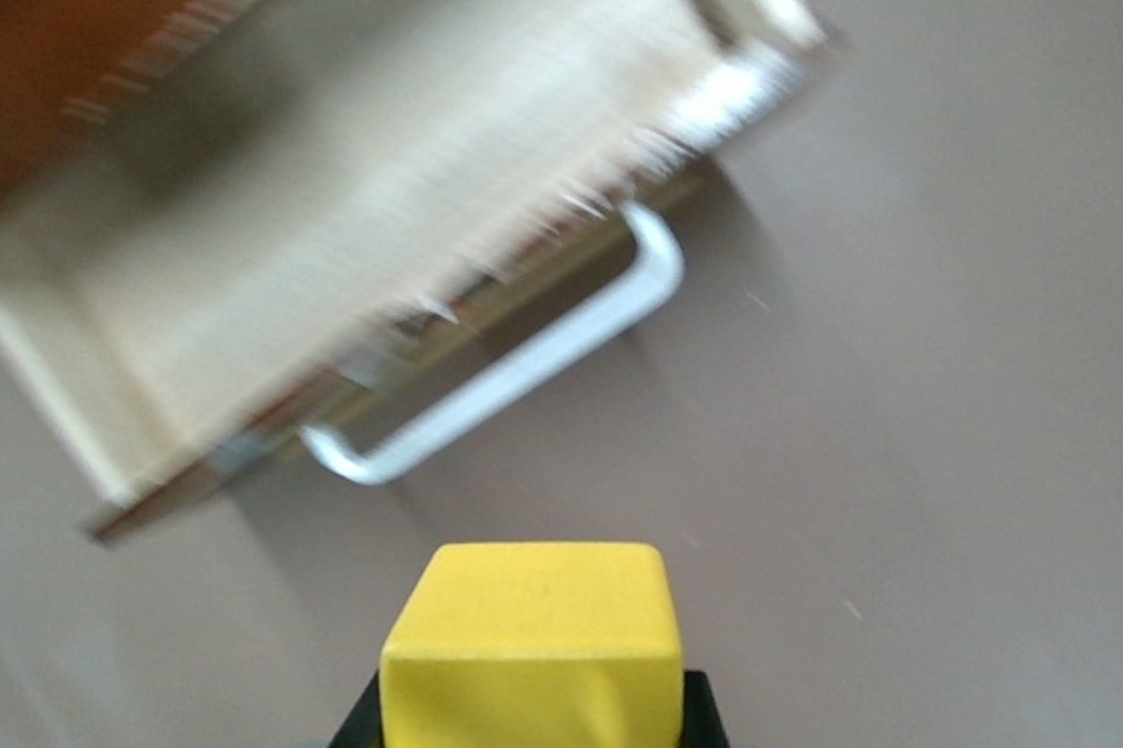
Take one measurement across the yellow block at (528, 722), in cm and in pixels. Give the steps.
Actual size: about 4.9 cm
Opposite edges: (384, 722), (680, 722)
Size in pixels = 680 - 384 = 296 px
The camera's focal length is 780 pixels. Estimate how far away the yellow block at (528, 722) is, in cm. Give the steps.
Distance = focal length * actual size / size in pixels = 780 * 4.9 / 296 = 12.9 cm
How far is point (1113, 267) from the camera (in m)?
0.424
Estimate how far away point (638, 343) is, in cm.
45.3
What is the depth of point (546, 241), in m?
0.262
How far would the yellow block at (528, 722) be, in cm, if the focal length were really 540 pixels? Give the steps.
Distance = focal length * actual size / size in pixels = 540 * 4.9 / 296 = 8.9 cm
